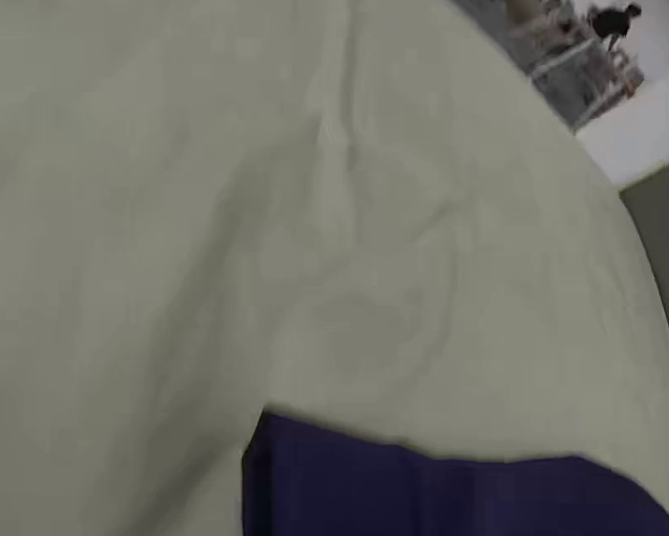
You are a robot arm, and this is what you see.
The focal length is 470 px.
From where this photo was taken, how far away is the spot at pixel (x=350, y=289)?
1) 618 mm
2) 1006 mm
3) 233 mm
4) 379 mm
3)
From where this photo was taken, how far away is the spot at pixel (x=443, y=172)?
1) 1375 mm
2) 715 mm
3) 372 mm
3)
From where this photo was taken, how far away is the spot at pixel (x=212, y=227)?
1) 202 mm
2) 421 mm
1)
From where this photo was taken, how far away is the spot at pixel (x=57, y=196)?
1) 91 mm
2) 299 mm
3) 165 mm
3)
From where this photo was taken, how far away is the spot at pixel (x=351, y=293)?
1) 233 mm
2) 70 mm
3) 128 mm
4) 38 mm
1)
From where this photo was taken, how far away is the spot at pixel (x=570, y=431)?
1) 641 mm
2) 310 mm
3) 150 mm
2)
